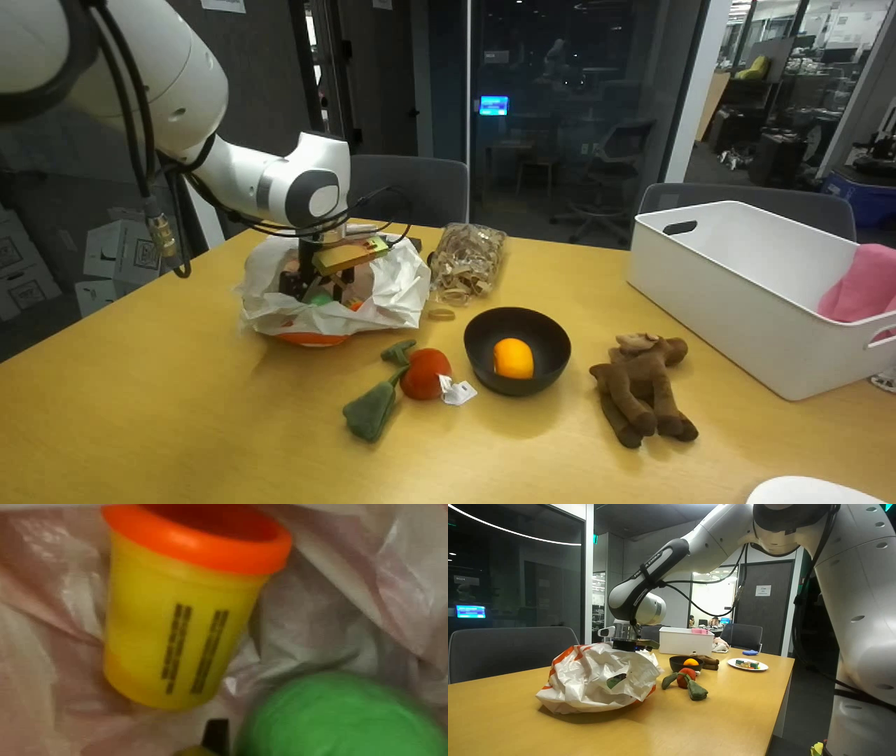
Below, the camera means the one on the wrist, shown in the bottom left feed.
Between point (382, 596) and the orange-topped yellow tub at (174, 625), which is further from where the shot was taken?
Point (382, 596).

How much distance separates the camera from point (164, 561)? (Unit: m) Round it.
0.11 metres.

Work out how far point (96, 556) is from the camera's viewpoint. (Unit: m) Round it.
0.15 metres.

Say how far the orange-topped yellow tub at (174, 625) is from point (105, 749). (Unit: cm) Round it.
8 centimetres.

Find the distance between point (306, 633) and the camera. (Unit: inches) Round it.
6 inches.

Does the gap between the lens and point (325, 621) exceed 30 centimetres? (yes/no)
No.

